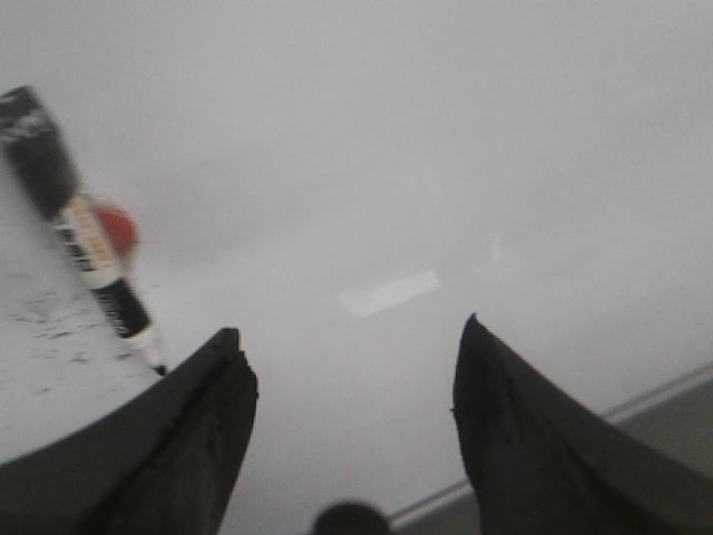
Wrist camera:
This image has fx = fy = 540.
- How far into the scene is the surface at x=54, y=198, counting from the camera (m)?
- 0.206 m.
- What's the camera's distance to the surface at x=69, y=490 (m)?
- 0.061 m.
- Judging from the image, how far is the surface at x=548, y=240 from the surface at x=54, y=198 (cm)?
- 25.5 cm.
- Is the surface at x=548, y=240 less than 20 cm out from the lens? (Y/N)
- N.
